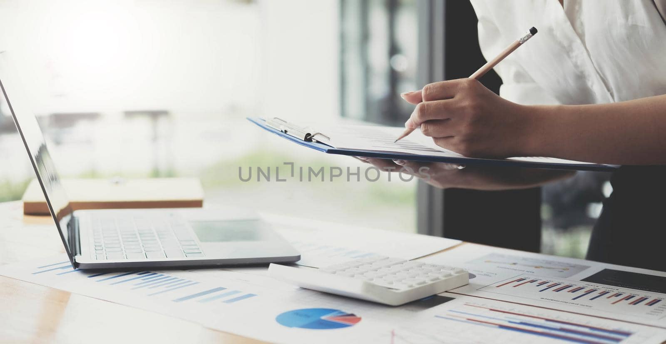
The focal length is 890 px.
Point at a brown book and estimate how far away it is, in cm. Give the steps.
Pixel: (120, 194)
Edge pixels: (23, 199), (202, 191)
Size in the image = sqrt((202 - 23)**2 + (199 - 191)**2) = 179 px
Physical size ~ 23.0 cm
Depth = focal length * physical size / size in the image = 890 * 23.0 / 179 = 114.4 cm
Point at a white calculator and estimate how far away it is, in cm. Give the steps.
Pixel: (376, 278)
Edge pixels: (268, 272), (468, 282)
Size in the image = sqrt((468 - 268)**2 + (282 - 272)**2) = 200 px
Physical size ~ 15.7 cm
Depth = focal length * physical size / size in the image = 890 * 15.7 / 200 = 69.9 cm
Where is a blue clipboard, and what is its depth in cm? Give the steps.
Pixel: (428, 157)
Edge pixels: (247, 117), (615, 168)
Size in the image = sqrt((615 - 247)**2 + (168 - 117)**2) = 372 px
Physical size ~ 31.3 cm
Depth = focal length * physical size / size in the image = 890 * 31.3 / 372 = 74.9 cm
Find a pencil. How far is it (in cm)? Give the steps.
Pixel: (488, 66)
Edge pixels: (394, 143), (535, 28)
Size in the image = sqrt((535 - 394)**2 + (143 - 28)**2) = 182 px
Physical size ~ 16.5 cm
Depth = focal length * physical size / size in the image = 890 * 16.5 / 182 = 80.7 cm
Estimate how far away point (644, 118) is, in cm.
74.4
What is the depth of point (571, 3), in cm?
88.2
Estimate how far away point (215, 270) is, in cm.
78.0
